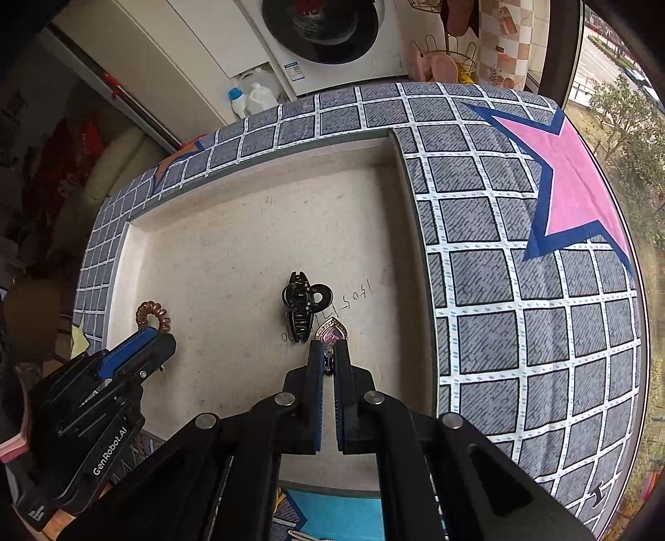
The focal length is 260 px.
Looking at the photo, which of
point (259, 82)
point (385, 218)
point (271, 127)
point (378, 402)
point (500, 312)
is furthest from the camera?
point (259, 82)

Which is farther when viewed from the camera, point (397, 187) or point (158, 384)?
point (158, 384)

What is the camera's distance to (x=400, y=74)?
89.6 cm

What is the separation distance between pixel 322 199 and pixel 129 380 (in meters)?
0.176

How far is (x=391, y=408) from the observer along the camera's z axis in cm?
7.0

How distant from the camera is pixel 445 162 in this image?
0.158 m

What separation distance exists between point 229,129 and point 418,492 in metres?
0.338

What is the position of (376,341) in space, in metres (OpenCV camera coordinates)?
(0.028, 0.032, 0.139)

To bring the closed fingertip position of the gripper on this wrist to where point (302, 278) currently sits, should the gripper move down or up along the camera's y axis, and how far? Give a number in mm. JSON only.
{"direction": "up", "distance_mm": 40}

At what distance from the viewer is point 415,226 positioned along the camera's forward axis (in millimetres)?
123

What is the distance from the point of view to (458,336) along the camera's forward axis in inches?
5.07

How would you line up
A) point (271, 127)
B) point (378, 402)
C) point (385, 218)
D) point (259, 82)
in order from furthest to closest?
point (259, 82), point (271, 127), point (385, 218), point (378, 402)

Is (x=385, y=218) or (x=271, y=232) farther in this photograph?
(x=271, y=232)

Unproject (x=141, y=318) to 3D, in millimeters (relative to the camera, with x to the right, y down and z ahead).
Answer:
(-166, 31, 185)

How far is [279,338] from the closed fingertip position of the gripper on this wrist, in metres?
0.042

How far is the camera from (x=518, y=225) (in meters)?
0.131

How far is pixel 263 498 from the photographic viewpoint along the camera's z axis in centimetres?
4.0

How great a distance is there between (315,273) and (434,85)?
223 millimetres

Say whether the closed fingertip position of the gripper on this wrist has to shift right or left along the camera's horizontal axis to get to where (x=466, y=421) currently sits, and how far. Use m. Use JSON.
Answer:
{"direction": "right", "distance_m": 0.042}

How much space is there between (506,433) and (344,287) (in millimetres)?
136

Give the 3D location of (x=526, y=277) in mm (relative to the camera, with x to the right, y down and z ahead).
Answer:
(124, -4, 122)

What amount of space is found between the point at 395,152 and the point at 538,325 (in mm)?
144

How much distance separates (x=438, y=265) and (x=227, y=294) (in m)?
0.146

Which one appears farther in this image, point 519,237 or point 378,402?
point 519,237

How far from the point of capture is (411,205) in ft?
0.413

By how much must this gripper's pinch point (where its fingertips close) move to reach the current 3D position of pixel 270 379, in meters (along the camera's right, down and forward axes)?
(-0.036, 0.024, 0.023)

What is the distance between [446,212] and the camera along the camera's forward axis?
0.493 feet
